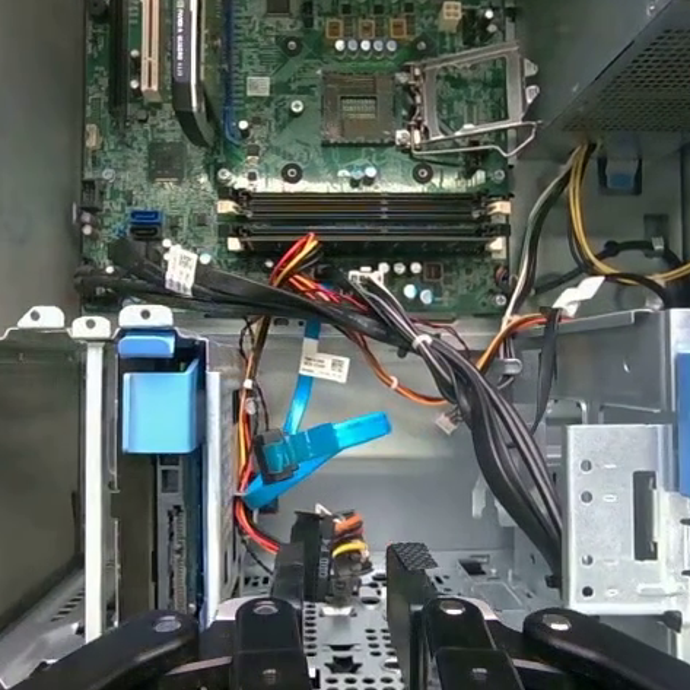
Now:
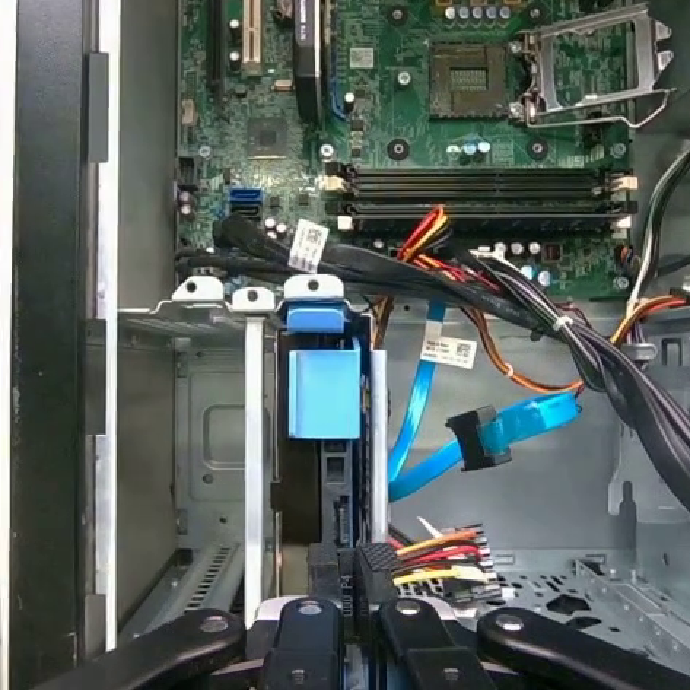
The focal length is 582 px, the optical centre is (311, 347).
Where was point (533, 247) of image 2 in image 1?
[414, 267]
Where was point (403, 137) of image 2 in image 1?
[296, 162]
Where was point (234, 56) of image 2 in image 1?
[133, 84]
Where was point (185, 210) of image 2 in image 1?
[87, 231]
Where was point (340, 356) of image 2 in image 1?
[170, 379]
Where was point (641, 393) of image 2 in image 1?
[481, 407]
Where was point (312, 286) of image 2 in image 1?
[145, 315]
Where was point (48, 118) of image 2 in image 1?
out of view
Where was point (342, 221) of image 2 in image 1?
[231, 242]
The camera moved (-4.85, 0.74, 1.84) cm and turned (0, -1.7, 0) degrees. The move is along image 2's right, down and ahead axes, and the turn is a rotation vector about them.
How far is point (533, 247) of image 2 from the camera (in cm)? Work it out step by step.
Match in image 1: (414, 267)
Lens distortion: small
With the camera's turn undone = (414, 267) rotated by (0, 1.7, 0) degrees = (432, 267)
Disparity in x = 432 - 533 = -101 px
Pixels from centre = 432 - 311 = 121 px
Depth = (focal length * move right - pixels from centre * move ahead) / disparity = (582 * (-4.85) - 121 * 1.84) / (-101) = (-2822.7 - 222.64) / (-101) = -3045.34 / (-101) = 30.2 cm
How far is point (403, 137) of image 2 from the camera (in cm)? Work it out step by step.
Match in image 1: (296, 162)
Lens distortion: small
With the camera's turn undone = (296, 162) rotated by (0, 1.7, 0) degrees = (313, 162)
Disparity in x = 313 - 403 = -90 px
Pixels from centre = 313 - 311 = 2 px
Depth = (focal length * move right - pixels from centre * move ahead) / disparity = (582 * (-4.85) - 2 * 1.84) / (-90) = (-2822.7 - 3.68) / (-90) = -2826.38 / (-90) = 31.4 cm
